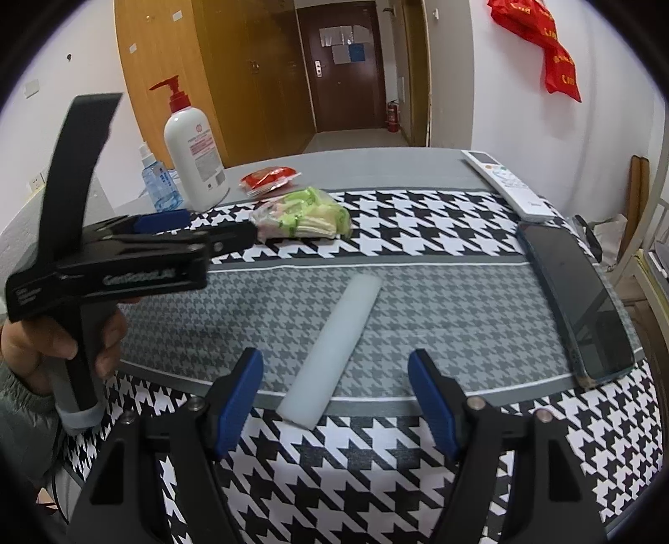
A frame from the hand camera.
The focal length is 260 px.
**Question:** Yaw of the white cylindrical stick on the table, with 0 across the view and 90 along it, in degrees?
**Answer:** 65 degrees

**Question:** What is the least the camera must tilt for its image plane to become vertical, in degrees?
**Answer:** 44 degrees

